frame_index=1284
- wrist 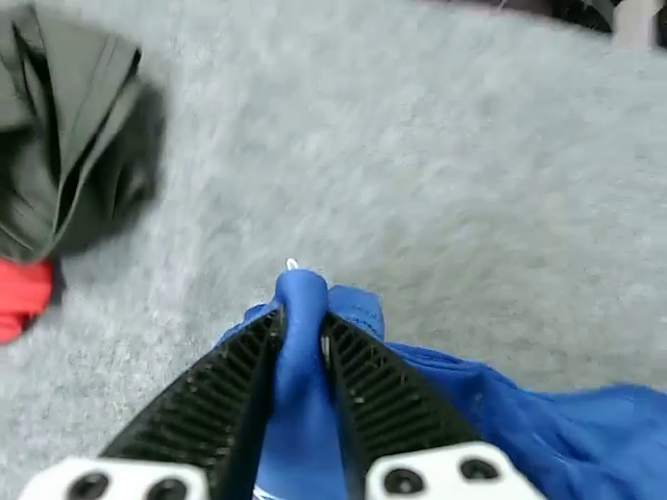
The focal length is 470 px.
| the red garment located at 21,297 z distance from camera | 10.3 inches |
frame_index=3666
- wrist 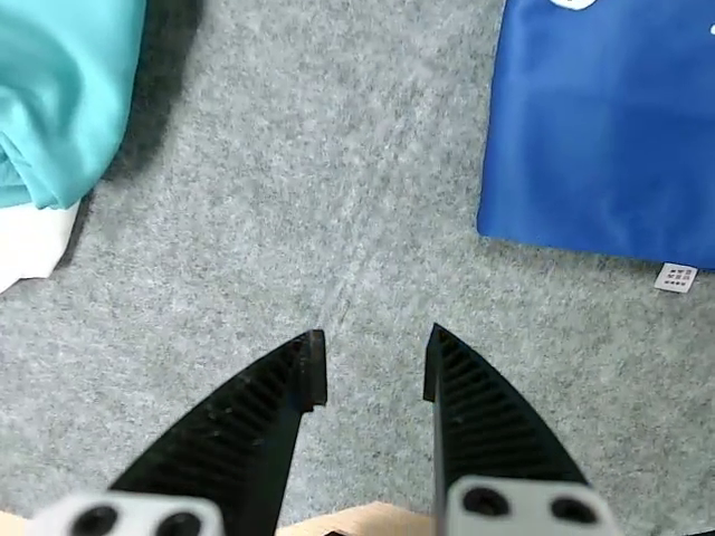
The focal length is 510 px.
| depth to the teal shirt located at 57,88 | 7.1 inches |
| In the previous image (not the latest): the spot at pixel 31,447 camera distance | 9.9 inches |
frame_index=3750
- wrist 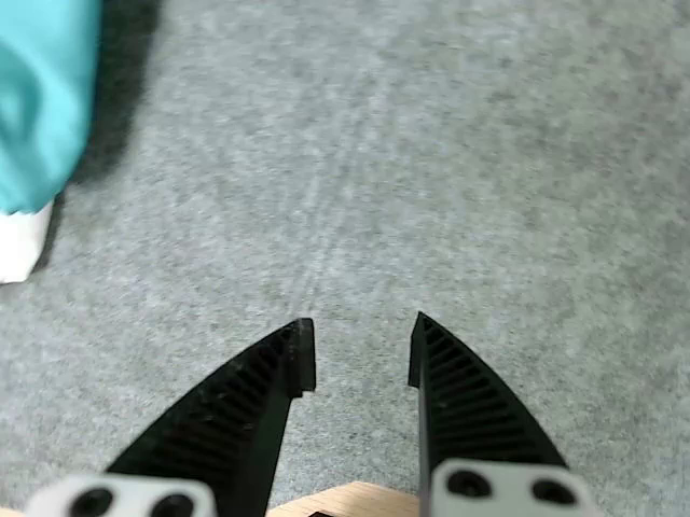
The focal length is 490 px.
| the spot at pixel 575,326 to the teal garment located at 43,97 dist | 10.2 inches |
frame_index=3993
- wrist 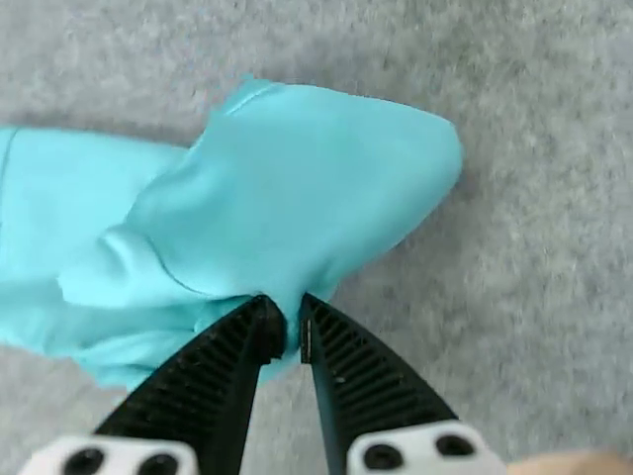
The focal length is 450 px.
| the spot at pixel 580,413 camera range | 10.8 inches |
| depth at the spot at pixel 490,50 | 9.8 inches |
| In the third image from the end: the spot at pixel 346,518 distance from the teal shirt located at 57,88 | 9.7 inches |
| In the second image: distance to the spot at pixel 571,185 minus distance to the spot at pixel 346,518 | -2.5 inches |
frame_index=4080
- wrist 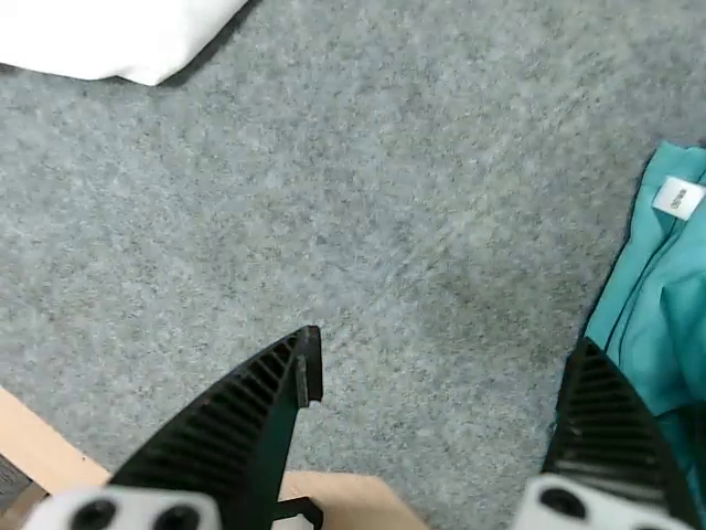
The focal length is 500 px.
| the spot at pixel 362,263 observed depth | 8.8 inches |
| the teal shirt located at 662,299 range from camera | 8.3 inches |
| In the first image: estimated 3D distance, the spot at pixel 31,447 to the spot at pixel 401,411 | 9.6 inches |
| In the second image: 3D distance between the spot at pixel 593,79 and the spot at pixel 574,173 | 1.5 inches |
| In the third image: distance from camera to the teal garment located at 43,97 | 7.3 inches |
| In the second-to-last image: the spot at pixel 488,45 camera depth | 9.8 inches |
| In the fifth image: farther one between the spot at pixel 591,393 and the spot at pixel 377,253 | the spot at pixel 377,253 |
